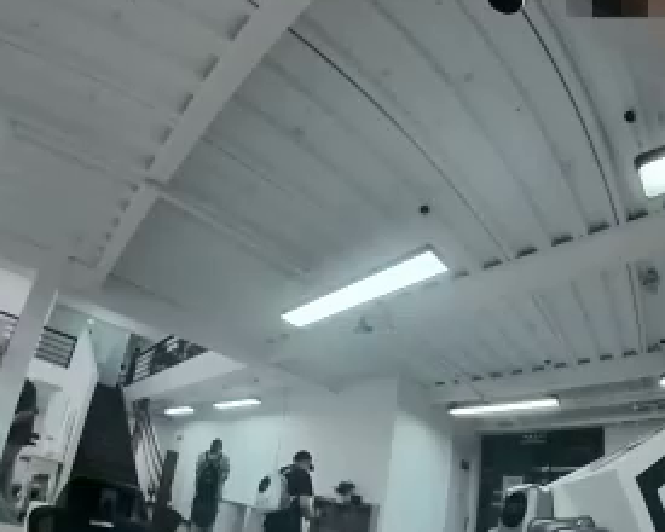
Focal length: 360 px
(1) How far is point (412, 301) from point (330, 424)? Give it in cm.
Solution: 222.6
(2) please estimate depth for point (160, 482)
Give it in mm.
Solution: 4215
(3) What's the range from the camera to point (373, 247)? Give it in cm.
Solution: 265.3
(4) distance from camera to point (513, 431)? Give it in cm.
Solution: 523.6
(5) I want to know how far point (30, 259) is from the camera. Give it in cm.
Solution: 252.9
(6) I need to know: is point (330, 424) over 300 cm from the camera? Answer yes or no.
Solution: yes
